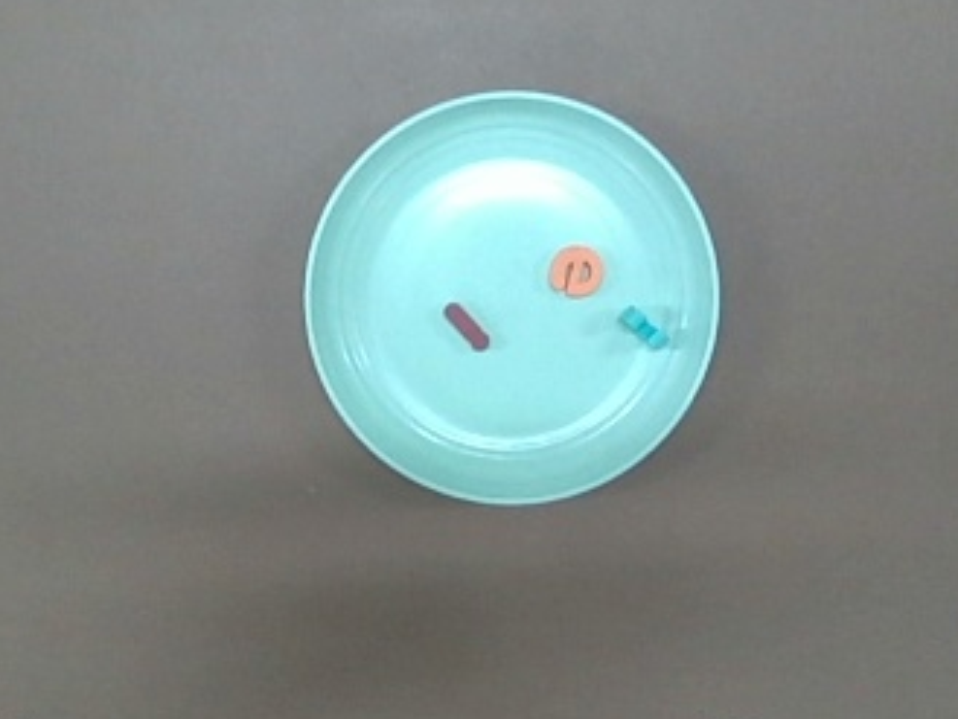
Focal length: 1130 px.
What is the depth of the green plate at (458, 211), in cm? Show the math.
True span ≈ 19.5 cm
Edges: (307, 298), (717, 298)
Span in the image = 717 - 307 = 410 px
Depth = focal length · true span / span in the image = 1130 · 19.5 / 410 = 53.7 cm
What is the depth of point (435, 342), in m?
0.556
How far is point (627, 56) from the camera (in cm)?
54.9
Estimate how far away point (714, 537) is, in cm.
57.2
